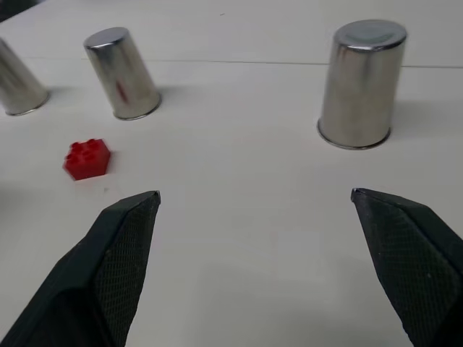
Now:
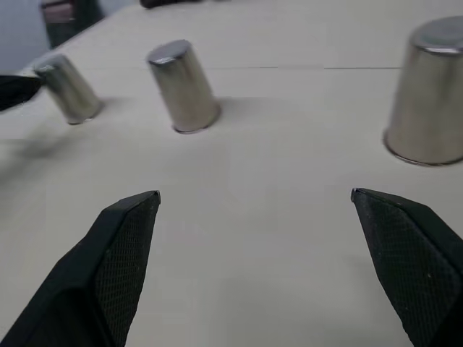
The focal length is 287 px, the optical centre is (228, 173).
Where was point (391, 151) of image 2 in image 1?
[325, 138]
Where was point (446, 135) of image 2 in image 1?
[367, 122]
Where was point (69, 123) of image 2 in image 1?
[11, 113]
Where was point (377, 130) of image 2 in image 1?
[313, 119]
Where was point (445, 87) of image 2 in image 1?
[362, 80]
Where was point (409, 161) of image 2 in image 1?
[339, 147]
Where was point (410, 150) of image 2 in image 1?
[339, 137]
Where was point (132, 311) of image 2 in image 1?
on the gripper
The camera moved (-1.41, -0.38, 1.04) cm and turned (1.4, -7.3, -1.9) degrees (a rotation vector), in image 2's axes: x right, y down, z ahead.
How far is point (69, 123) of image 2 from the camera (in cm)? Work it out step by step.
Same point in image 1: (11, 113)
Lens distortion: small
Corrected for the turn = (11, 113) rotated by (-1.4, 7.3, 1.9) degrees = (66, 119)
Disparity in y = 119 - 123 = -4 px, too small to triangulate
Estimated depth ≈ 39.0 cm
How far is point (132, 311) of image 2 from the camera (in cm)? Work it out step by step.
Same point in image 1: it moves with the camera, so can't triangulate
Estimated depth ≈ 7.3 cm
